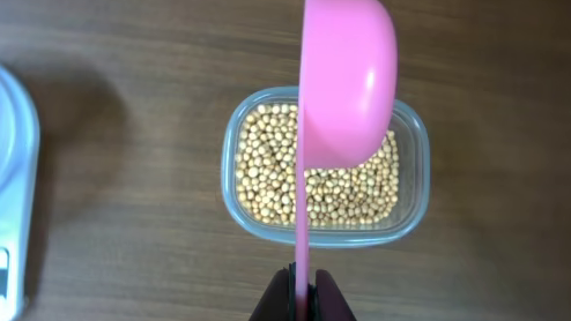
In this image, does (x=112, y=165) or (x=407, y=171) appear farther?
(x=112, y=165)

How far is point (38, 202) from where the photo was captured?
0.33 m

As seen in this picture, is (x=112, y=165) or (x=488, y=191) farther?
(x=488, y=191)

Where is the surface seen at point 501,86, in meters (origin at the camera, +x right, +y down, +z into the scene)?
(0.231, -0.080, 0.386)

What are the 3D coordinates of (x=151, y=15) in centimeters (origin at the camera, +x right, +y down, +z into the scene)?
(-12.6, -13.8, 35.7)

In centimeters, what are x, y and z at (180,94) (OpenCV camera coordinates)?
(-9.7, -6.2, 35.3)

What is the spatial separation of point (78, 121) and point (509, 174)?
0.42m

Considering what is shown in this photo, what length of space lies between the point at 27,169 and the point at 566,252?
1.695 feet

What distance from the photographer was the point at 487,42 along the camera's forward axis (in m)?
0.39

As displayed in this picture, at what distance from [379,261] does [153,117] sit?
0.827 feet

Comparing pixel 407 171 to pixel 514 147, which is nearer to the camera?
pixel 407 171

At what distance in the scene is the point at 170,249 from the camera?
0.34 meters

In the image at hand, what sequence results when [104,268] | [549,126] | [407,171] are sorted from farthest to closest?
[549,126], [104,268], [407,171]

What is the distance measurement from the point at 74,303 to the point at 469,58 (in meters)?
0.44

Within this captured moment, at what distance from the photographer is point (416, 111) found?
374 mm

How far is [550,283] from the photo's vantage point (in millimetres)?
371

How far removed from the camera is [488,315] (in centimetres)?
36.2

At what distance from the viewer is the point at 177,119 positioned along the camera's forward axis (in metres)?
0.35

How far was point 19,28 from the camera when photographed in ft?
1.13

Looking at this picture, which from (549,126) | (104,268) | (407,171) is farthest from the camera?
(549,126)

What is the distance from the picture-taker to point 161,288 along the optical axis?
337 mm

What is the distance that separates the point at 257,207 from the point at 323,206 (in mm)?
57

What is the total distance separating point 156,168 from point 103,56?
11.5cm
